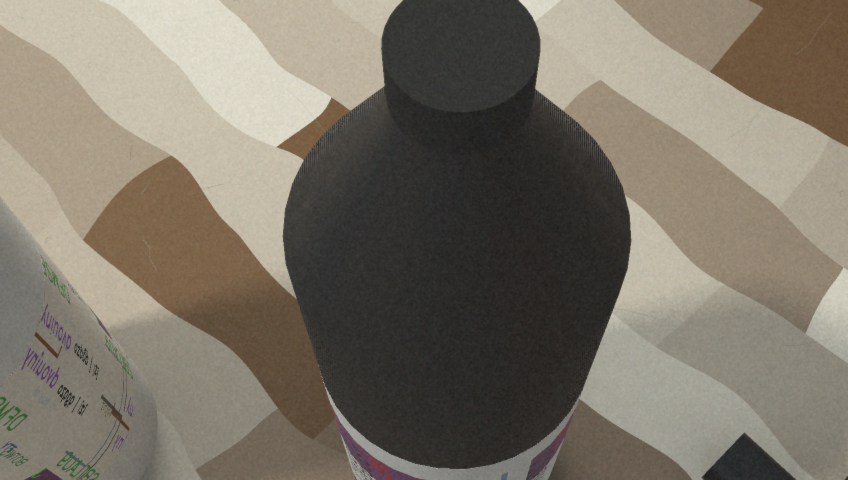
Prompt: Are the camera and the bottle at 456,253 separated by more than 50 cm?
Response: no

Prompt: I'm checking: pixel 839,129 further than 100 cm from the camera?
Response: no

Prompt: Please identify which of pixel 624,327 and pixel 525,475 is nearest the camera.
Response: The nearer one is pixel 525,475.

